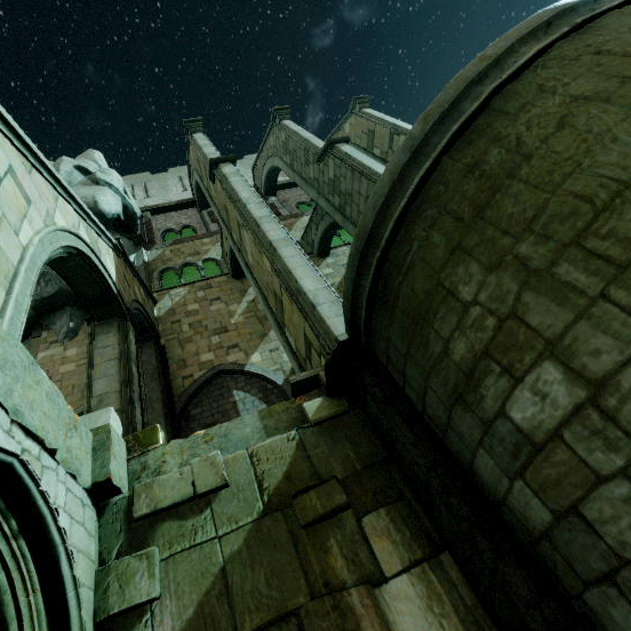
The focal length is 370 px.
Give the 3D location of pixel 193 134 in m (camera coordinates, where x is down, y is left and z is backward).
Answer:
(-8.15, 5.52, -16.49)

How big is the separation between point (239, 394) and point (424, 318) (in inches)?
367

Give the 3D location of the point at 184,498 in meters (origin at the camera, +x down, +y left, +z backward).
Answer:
(2.12, 1.52, -4.13)

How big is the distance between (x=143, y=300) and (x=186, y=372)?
2891 mm

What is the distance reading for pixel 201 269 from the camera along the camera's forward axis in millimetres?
17514

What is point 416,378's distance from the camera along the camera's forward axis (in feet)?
13.4

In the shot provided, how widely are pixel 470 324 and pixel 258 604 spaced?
331 centimetres

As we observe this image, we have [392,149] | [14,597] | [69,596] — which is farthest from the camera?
[392,149]

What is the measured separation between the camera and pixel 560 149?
288 cm

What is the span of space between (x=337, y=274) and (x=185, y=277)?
929 cm

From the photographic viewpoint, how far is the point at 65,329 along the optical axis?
14048mm

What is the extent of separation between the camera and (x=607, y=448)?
234cm

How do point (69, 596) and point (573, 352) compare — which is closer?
point (573, 352)

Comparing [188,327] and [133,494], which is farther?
[188,327]

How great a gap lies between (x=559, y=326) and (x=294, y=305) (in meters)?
5.18

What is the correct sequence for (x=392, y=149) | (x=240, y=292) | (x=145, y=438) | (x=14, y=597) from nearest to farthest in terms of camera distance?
(x=14, y=597)
(x=145, y=438)
(x=240, y=292)
(x=392, y=149)

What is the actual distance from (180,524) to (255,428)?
1487 mm

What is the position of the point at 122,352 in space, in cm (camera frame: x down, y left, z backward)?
(81, 421, -783)

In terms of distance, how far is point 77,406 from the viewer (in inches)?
455

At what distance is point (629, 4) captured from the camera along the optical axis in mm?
3479

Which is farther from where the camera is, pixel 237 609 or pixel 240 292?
pixel 240 292

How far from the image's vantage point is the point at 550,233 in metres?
2.75

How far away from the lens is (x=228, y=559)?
3.75m
